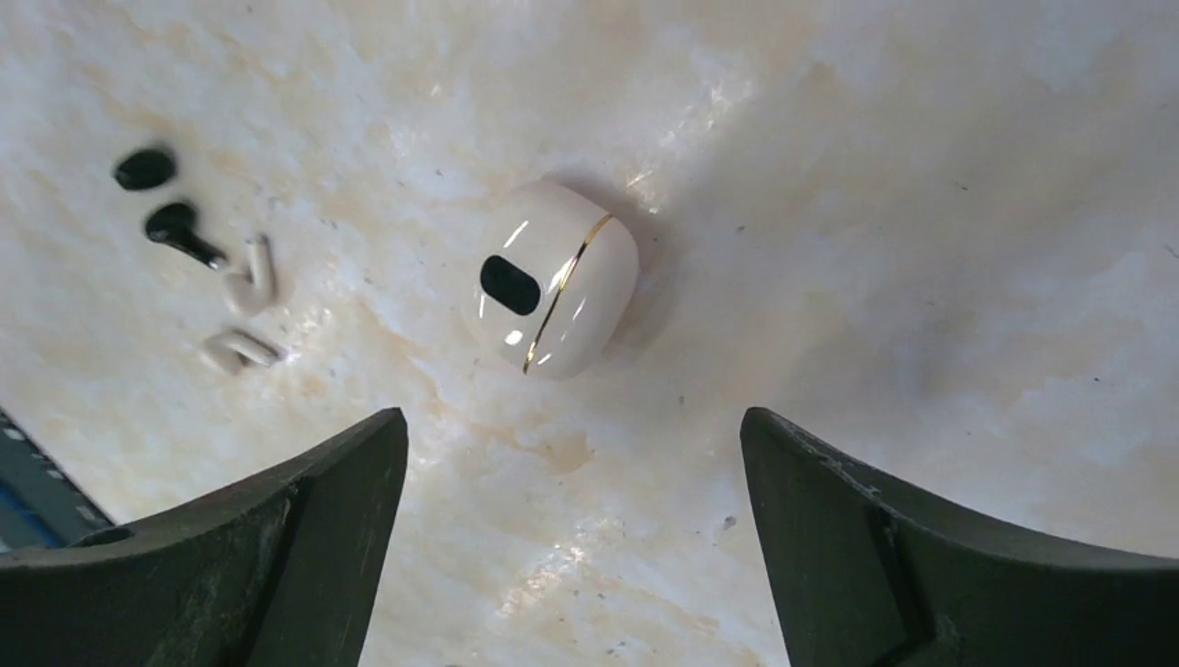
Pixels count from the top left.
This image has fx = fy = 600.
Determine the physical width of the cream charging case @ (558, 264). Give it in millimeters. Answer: The cream charging case @ (558, 264) has a width of 40 mm.
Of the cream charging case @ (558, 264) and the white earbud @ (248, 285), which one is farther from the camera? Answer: In this photo, of the white earbud @ (248, 285) and the cream charging case @ (558, 264), the more distant one is the white earbud.
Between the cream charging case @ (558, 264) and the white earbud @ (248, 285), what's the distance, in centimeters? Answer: Taking depth into account, the cream charging case @ (558, 264) and the white earbud @ (248, 285) are 14.2 cm apart.
